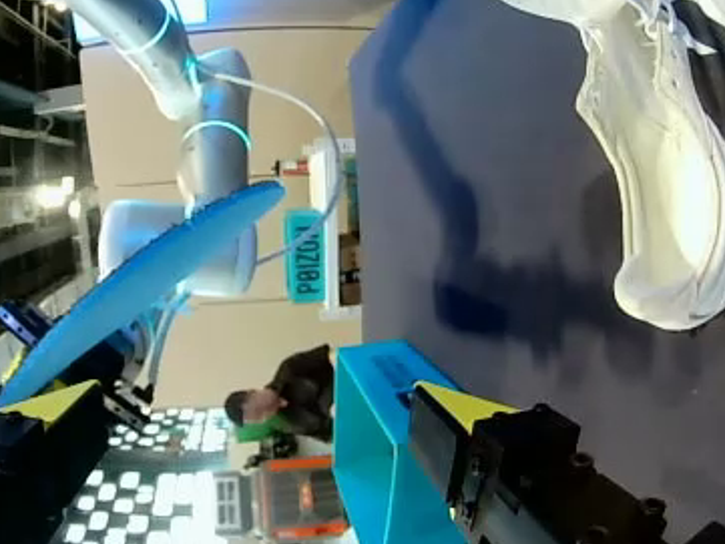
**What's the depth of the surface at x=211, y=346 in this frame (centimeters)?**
256.9 cm.

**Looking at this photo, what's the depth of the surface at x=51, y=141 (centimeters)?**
507.1 cm.

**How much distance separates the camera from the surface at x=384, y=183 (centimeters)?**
89.3 cm.

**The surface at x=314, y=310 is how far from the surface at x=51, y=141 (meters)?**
5.534 m.

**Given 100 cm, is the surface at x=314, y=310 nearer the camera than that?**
No.

